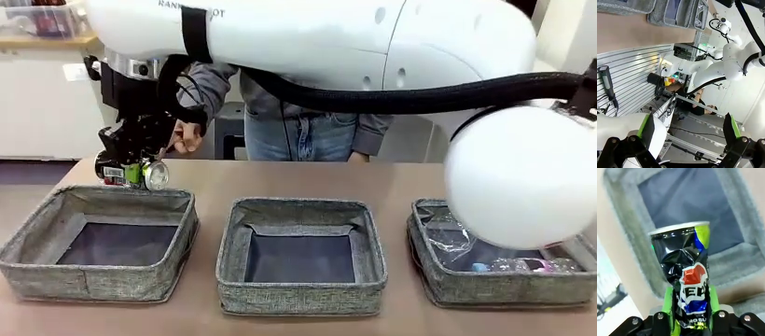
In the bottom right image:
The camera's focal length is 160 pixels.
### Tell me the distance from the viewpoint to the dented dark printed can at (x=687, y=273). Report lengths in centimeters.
11.4 centimeters

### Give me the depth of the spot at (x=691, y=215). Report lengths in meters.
0.329 meters

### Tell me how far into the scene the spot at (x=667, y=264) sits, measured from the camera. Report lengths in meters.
0.115 meters

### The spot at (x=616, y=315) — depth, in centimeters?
62.8 centimeters

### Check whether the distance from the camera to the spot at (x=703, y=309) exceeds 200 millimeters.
No

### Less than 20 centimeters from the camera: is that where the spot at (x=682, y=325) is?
Yes

